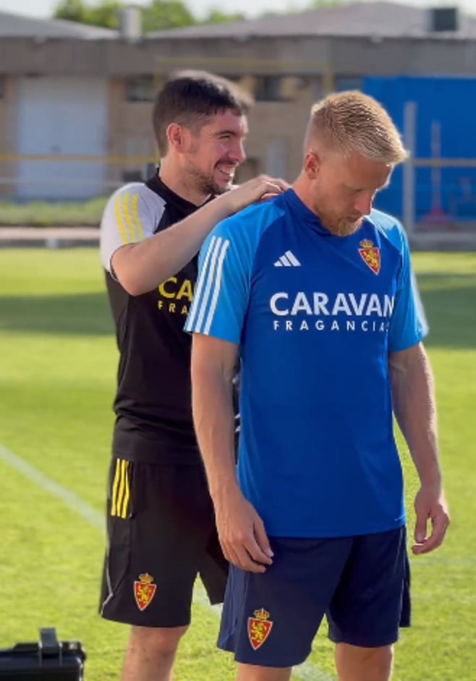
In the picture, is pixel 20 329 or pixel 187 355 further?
pixel 20 329

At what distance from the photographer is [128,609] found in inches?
378

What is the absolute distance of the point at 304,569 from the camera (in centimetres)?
806

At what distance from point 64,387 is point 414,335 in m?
17.7

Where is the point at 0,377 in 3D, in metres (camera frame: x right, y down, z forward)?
(-1.96, 0.31, 27.27)

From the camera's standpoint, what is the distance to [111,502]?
9820 millimetres

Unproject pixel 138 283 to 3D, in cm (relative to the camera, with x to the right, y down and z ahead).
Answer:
(-28, -16, 921)

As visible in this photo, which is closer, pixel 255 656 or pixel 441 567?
pixel 255 656

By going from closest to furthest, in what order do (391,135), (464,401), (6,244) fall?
1. (391,135)
2. (464,401)
3. (6,244)

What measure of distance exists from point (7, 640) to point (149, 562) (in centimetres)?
320

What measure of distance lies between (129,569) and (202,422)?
5.52ft

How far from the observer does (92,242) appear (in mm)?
67812

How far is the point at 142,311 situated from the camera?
31.4 ft

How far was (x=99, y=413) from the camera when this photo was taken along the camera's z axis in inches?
931

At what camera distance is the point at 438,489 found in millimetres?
8641

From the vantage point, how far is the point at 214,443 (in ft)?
26.1

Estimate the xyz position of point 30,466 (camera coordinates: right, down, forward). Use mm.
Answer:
(-1233, 748, 19625)

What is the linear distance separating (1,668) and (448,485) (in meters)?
10.7

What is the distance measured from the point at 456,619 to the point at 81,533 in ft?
11.5

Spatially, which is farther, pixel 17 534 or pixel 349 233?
pixel 17 534

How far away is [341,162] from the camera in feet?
26.0

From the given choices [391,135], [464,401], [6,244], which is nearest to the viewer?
[391,135]

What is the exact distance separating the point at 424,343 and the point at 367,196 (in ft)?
77.9
